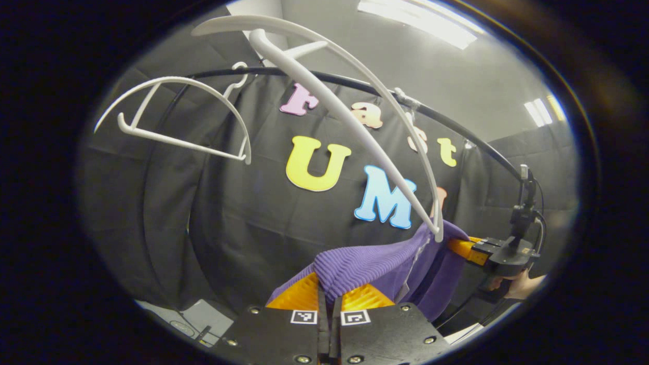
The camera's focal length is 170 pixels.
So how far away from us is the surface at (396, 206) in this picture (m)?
0.938
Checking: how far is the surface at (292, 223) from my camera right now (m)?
0.850
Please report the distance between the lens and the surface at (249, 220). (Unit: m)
0.823
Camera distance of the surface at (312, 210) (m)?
0.880
